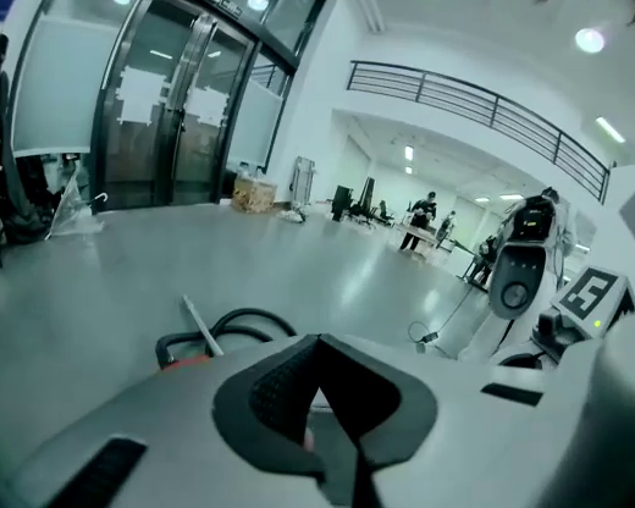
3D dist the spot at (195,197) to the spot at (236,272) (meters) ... 1.72
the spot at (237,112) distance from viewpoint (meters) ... 2.08
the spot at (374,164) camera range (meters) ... 7.21
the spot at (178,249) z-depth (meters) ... 1.32
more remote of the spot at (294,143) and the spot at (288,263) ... spot at (294,143)
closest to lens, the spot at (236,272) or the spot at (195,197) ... spot at (236,272)
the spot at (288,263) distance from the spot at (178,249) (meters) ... 0.99
